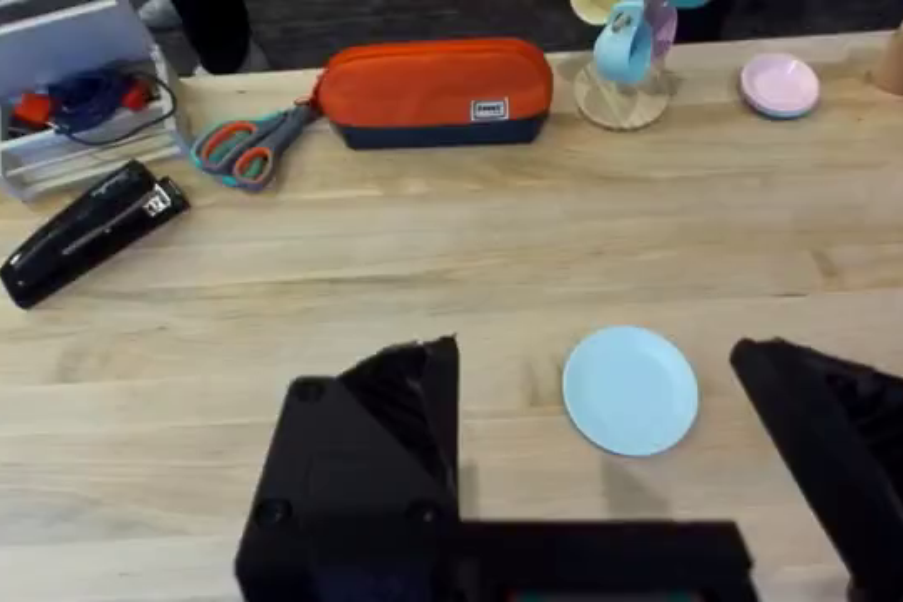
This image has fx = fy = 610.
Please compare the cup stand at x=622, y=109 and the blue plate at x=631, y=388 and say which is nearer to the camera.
blue plate
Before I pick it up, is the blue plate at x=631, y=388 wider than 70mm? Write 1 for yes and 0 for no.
1
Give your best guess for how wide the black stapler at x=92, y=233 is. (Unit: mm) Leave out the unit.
62
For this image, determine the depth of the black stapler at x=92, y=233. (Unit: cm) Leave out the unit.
58.7
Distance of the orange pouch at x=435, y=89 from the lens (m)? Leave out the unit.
0.591
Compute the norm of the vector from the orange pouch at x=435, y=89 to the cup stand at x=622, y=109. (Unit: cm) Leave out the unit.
20.4
